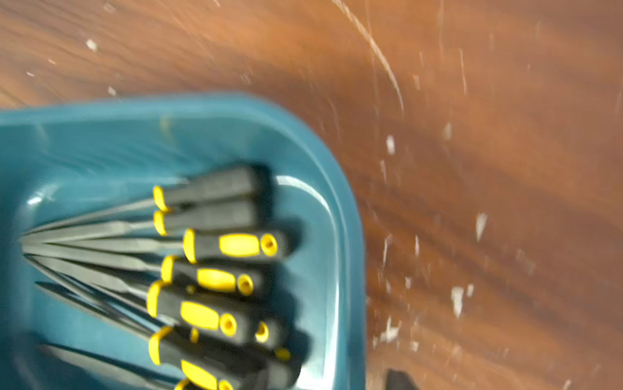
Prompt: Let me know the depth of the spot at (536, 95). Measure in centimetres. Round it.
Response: 15cm

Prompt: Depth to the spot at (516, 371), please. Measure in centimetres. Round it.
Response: 14cm

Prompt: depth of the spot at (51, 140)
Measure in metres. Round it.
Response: 0.14m

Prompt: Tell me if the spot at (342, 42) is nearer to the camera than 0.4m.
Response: yep

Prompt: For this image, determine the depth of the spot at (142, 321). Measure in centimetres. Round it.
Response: 17cm

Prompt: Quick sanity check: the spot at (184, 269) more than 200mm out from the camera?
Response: nope

